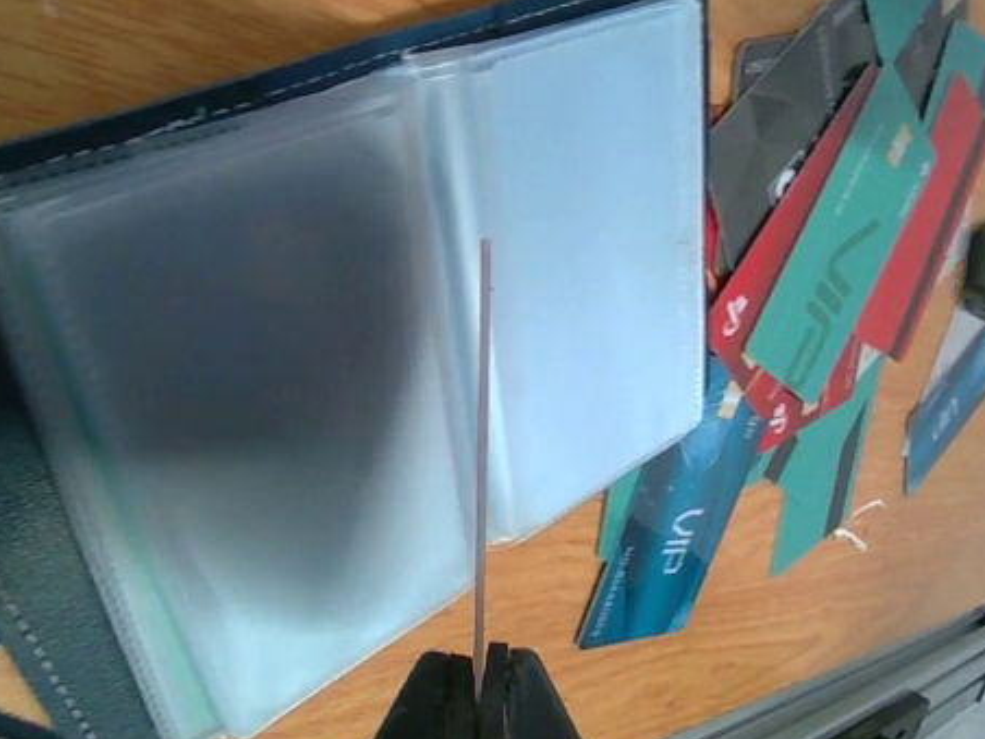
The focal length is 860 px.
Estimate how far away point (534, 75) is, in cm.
13.6
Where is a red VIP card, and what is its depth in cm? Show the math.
Location: (959, 134)
Endpoints: (880, 347), (976, 97)
Size in pixels = √((976 − 880)² + (347 − 97)²) = 268 px
Actual size ≈ 8.6 cm
Distance from the camera = focal length × actual size ÷ size in pixels = 860 × 8.6 ÷ 268 = 27.6 cm
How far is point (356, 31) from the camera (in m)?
0.124
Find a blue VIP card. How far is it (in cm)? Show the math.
Location: (691, 482)
Endpoints: (625, 639), (732, 385)
Size in pixels = √((732 − 625)² + (639 − 385)²) = 276 px
Actual size ≈ 7.8 cm
Distance from the camera = focal length × actual size ÷ size in pixels = 860 × 7.8 ÷ 276 = 24.3 cm
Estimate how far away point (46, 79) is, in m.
0.100
